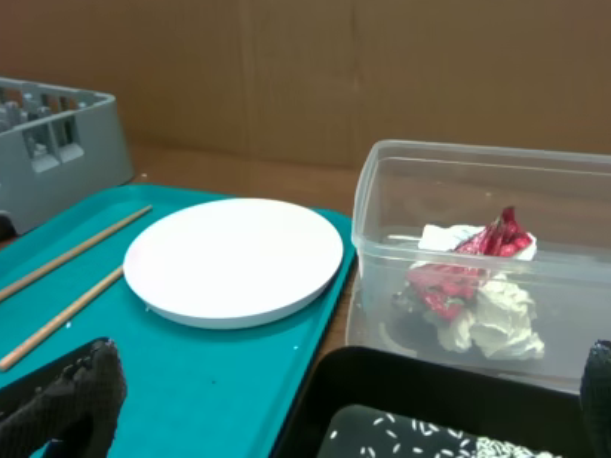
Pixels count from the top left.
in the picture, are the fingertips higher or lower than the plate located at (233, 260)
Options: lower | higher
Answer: lower
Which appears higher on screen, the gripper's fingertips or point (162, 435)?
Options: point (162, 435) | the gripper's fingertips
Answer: the gripper's fingertips
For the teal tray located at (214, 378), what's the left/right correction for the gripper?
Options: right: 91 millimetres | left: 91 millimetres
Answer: left: 91 millimetres
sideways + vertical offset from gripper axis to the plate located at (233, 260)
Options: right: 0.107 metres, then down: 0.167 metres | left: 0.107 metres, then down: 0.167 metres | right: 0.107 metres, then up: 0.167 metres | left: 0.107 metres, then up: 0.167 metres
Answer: left: 0.107 metres, then down: 0.167 metres
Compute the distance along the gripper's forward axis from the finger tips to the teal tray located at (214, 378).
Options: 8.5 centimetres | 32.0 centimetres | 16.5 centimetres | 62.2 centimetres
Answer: 16.5 centimetres
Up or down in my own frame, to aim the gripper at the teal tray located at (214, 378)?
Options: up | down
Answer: down
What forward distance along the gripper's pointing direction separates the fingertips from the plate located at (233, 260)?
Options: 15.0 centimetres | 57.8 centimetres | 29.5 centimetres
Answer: 29.5 centimetres
